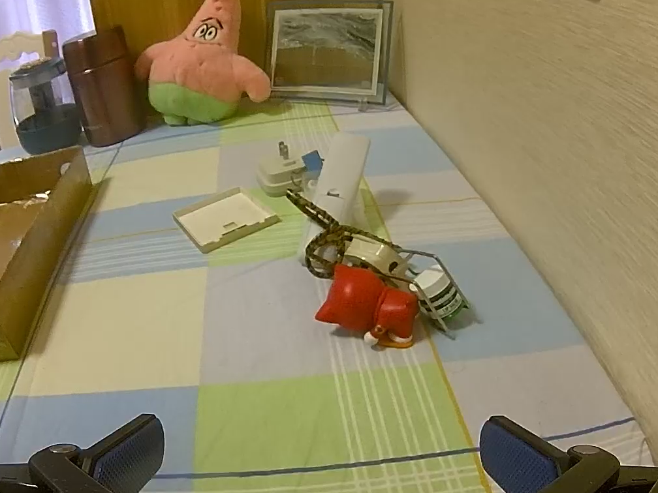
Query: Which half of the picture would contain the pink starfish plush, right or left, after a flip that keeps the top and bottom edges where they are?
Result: Right
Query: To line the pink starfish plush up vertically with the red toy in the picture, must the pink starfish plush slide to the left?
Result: No
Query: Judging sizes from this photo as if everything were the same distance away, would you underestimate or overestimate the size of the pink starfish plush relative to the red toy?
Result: Underestimate
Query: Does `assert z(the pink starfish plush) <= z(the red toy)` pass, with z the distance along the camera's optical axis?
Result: No
